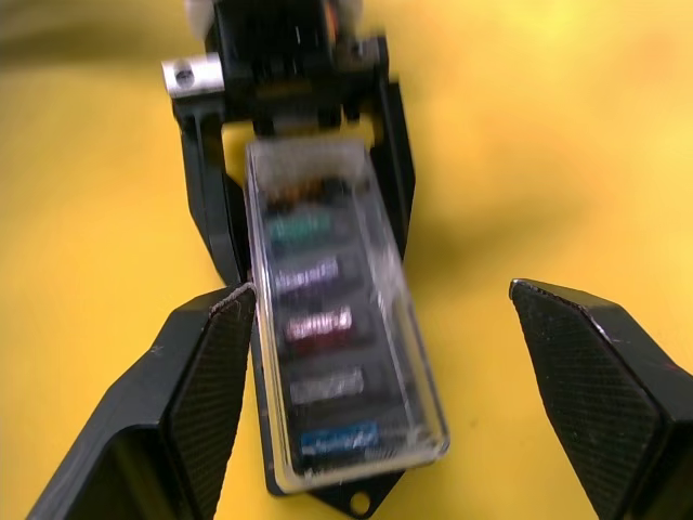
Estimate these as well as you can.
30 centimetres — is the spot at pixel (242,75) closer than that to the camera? Yes
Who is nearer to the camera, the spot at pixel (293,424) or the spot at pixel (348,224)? spot at pixel (293,424)
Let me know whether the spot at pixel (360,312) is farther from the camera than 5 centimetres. Yes
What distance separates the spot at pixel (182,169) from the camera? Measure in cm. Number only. 18.3
